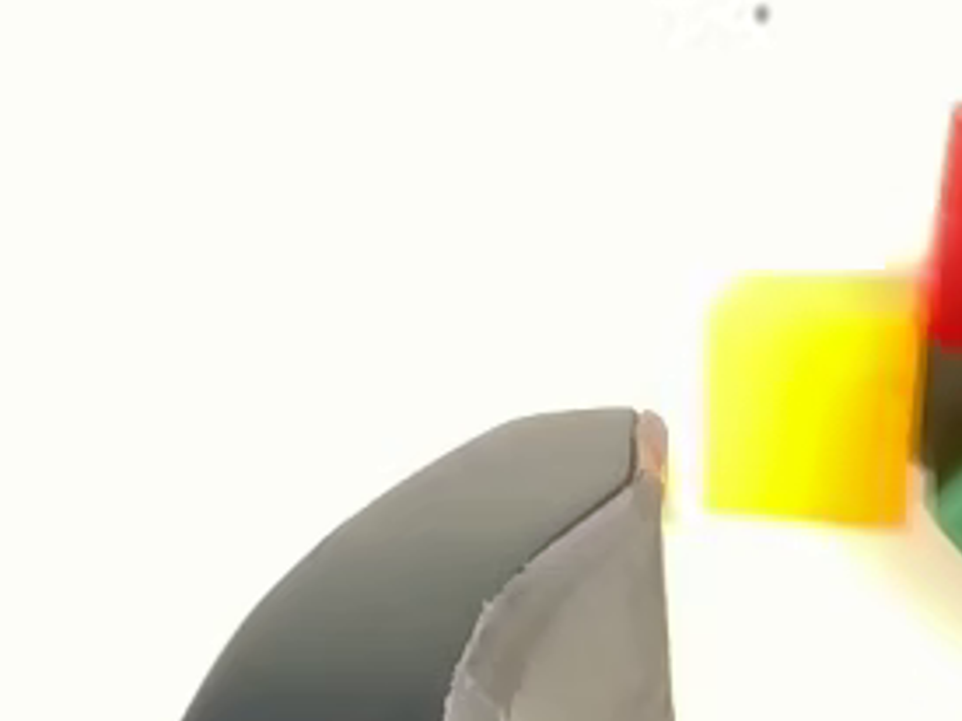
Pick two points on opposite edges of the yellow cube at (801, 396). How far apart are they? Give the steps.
Physical span ≈ 4.1 cm
Edges: (703, 394), (923, 400)
Apparent span = √((923 − 703)² + (400 − 394)²) = 220 px
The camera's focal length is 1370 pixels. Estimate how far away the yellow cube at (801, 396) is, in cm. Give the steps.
Depth = focal length × physical span / apparent span = 1370 × 4.1 / 220 = 25.5 cm
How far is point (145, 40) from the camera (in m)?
0.29
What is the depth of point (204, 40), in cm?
29.0
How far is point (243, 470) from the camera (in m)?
0.33
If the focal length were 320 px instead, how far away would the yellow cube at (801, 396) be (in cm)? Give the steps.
Depth = focal length × physical span / apparent span = 320 × 4.1 / 220 = 6.0 cm
